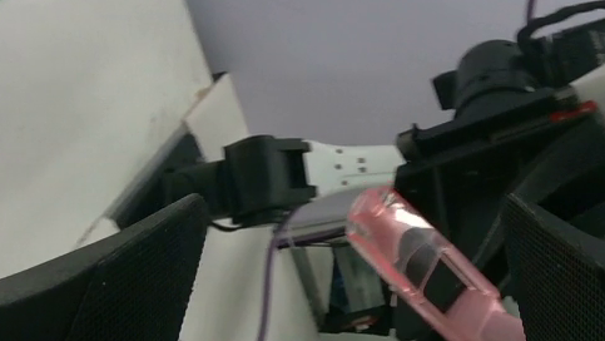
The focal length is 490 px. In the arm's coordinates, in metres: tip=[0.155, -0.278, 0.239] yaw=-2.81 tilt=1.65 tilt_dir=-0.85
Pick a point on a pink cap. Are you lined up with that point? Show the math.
Pink cap: at (424, 268)
Going straight down, the gripper lands: left of the picture
Gap right in the picture ≈ 0.045 m
Gap up in the picture ≈ 0.028 m
Picture right, in the arm's axes = (cos(yaw), sin(yaw)) = (cos(-2.81), sin(-2.81)) = (-0.946, -0.326)
Picture up, in the arm's axes = (-sin(yaw), cos(yaw)) = (0.326, -0.946)
Move = gap right * picture right + gap up * picture up = 0.045 * (-0.946, -0.326) + 0.028 * (0.326, -0.946) = (-0.033, -0.041) m
New position = tip + move = (0.155, -0.278) + (-0.033, -0.041) = (0.122, -0.319) m
Length of the move = sqrt((-0.033)^2 + (-0.041)^2) = 0.053 m
Lined up (within 0.02 m)? 0.053 >= 0.02, so no
